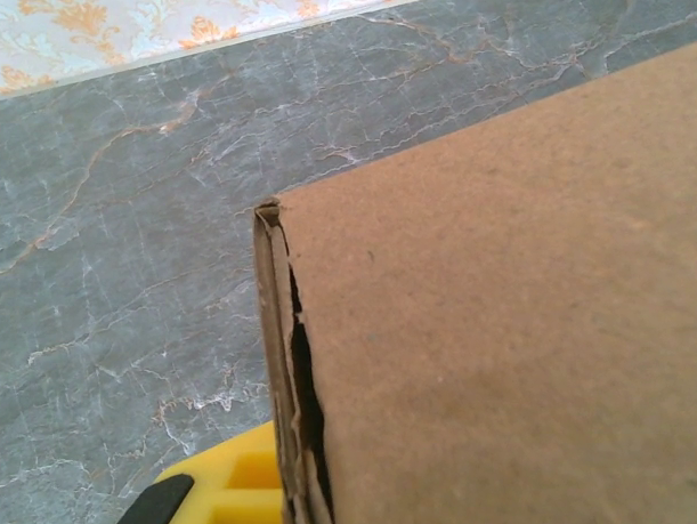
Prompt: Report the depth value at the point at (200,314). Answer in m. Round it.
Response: Close to 0.22 m.

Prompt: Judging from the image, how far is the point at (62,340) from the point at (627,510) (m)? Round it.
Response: Around 0.26 m.

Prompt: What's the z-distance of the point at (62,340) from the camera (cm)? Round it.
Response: About 23 cm.

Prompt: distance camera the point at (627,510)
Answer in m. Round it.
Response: About 0.04 m.

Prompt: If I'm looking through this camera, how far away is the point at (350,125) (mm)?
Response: I'd say 248 mm.

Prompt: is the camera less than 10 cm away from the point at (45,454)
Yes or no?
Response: No.

